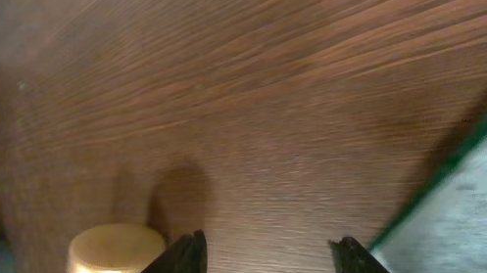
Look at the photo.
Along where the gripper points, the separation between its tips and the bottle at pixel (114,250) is 5.1cm.
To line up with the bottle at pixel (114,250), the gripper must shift left.
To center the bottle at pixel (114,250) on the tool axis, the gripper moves 7.7cm left and 4.8cm down.
